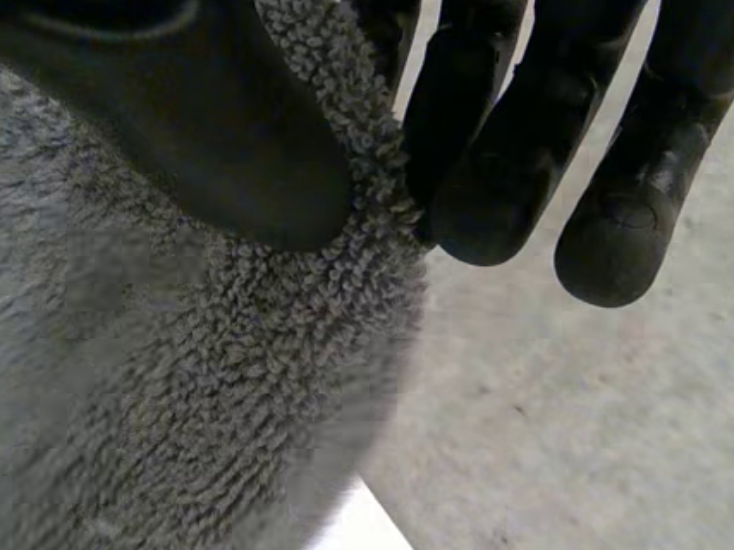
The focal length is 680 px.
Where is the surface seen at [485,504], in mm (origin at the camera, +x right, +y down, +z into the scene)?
(108, 208, 602)

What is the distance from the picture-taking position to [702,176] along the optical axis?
546mm

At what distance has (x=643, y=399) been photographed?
55.0cm

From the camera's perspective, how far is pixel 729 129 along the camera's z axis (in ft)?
1.77

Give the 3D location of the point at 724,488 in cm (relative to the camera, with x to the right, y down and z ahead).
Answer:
(28.4, 17.0, 51.7)

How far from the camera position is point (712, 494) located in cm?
52.1

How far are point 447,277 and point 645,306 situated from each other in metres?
0.18

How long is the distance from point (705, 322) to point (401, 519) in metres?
0.33

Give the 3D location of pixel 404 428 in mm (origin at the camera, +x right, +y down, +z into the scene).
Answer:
(37, 148, 644)

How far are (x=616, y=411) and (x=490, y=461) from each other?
4.74 inches

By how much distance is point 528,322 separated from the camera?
23.59 inches

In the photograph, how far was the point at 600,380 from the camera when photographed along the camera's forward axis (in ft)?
1.86

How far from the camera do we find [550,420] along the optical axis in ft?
1.91

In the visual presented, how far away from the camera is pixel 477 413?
2.013ft

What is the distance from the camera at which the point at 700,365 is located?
53.3 centimetres

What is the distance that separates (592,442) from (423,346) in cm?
17.5
